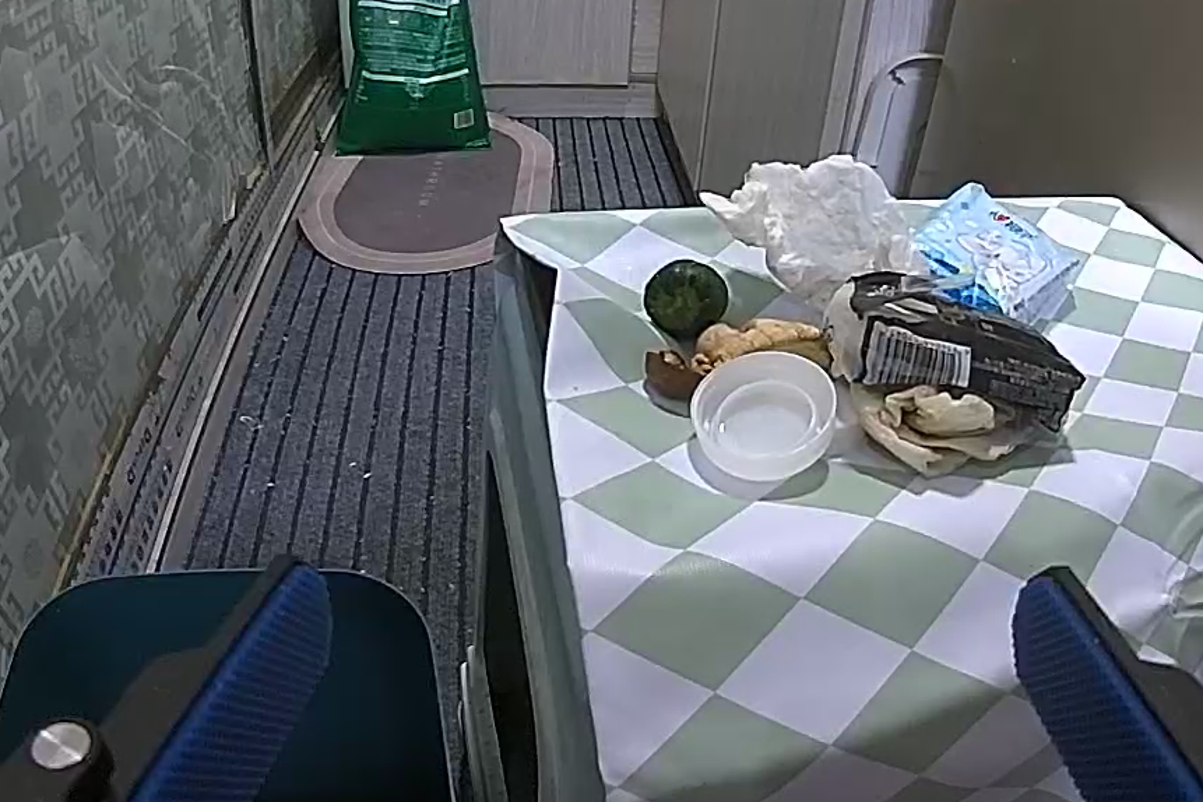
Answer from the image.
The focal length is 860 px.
Query: Suppose the black snack bag at (967, 352) moved straight down the image without any sideways drift. Would it end up in the left half of the frame?
Result: no
Query: Suppose the robot picks up the green sack at (414, 30), then the green fruit at (686, 291). Which way does its hand move between the picks, right or left?
Result: right
Query: After turning the printed photo 360 degrees, which side of the green sack at (414, 30) is the crumpled white tissue at (819, 220) on, right or left?
Result: right
Query: A helper must lay a rope straight from the camera to one object. Which requires the longest rope, the green sack at (414, 30) or the crumpled white tissue at (819, 220)?
Result: the green sack
Query: Which of the image's two halves, right or left, should you print if you want the part of the black snack bag at (967, 352) in the print?
Result: right
